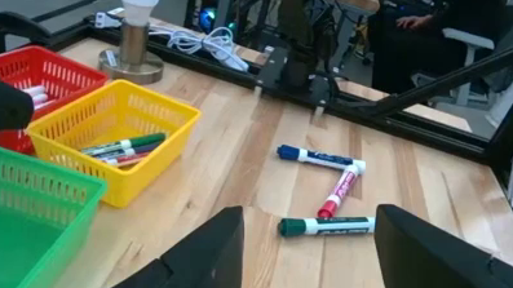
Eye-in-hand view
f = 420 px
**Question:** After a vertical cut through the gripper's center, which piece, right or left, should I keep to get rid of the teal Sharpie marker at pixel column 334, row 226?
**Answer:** left

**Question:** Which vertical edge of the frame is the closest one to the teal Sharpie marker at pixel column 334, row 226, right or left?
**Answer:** right

